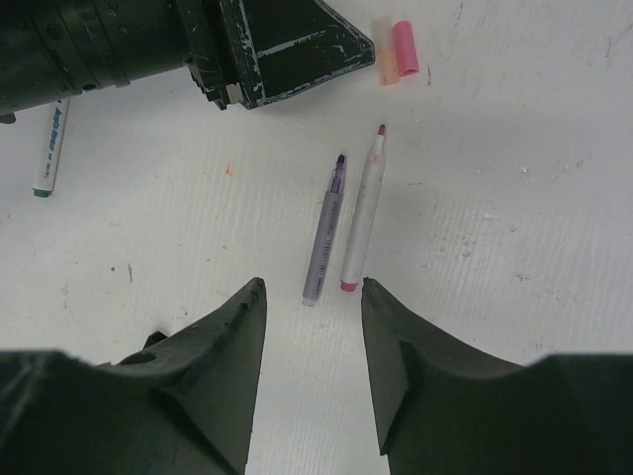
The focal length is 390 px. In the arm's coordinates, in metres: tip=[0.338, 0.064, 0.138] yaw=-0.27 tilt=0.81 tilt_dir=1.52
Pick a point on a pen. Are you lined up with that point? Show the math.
Pen: pixel (332, 200)
Spot straight below the gripper: (353, 250)
Error right in the image ≈ -0.014 m
Error up in the image ≈ 0.033 m
Image right, in the arm's axes = (cos(yaw), sin(yaw)) = (cos(-0.27), sin(-0.27)) = (0.964, -0.267)
Image up, in the arm's axes = (-sin(yaw), cos(yaw)) = (0.267, 0.964)
Move = error right × image right + error up × image up = -0.014 × (0.964, -0.267) + 0.033 × (0.267, 0.964) = (-0.005, 0.036) m
Goal = tip + move = (0.338, 0.064) + (-0.005, 0.036) = (0.333, 0.100) m
Distance to move = √((-0.005)² + 0.036²) = 0.036 m
Lined up (within 0.02 m)? 0.036 ≥ 0.02, so no
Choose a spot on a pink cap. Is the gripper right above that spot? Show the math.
Pink cap: pixel (403, 32)
Spot straight below the gripper: (353, 250)
Error right in the image ≈ 0.030 m
Error up in the image ≈ 0.138 m
Image right, in the arm's axes = (cos(yaw), sin(yaw)) = (cos(-0.27), sin(-0.27)) = (0.964, -0.267)
Image up, in the arm's axes = (-sin(yaw), cos(yaw)) = (0.267, 0.964)
Move = error right × image right + error up × image up = 0.030 × (0.964, -0.267) + 0.138 × (0.267, 0.964) = (0.066, 0.125) m
Goal = tip + move = (0.338, 0.064) + (0.066, 0.125) = (0.404, 0.189) m
Distance to move = √(0.066² + 0.125²) = 0.141 m
Lined up (within 0.02 m)? 0.141 ≥ 0.02, so no
